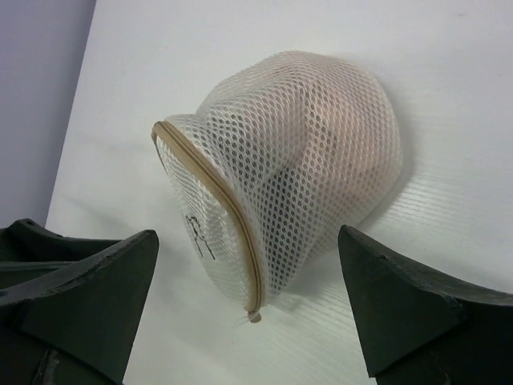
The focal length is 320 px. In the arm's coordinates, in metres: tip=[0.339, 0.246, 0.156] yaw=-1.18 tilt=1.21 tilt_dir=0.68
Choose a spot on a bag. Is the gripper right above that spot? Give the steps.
Bag: at (287, 154)
Spot straight below the gripper: (354, 248)
Error right in the picture ≈ -0.008 m
Error up in the picture ≈ 0.057 m
Picture right, in the arm's axes = (cos(yaw), sin(yaw)) = (cos(-1.18), sin(-1.18)) = (0.381, -0.925)
Picture up, in the arm's axes = (-sin(yaw), cos(yaw)) = (0.925, 0.381)
Move = error right × picture right + error up × picture up = -0.008 × (0.381, -0.925) + 0.057 × (0.925, 0.381) = (0.050, 0.029) m
New position = tip + move = (0.339, 0.246) + (0.050, 0.029) = (0.389, 0.275) m
Length of the move = √(0.050² + 0.029²) = 0.058 m
Lined up (within 0.02 m)? 0.058 ≥ 0.02, so no
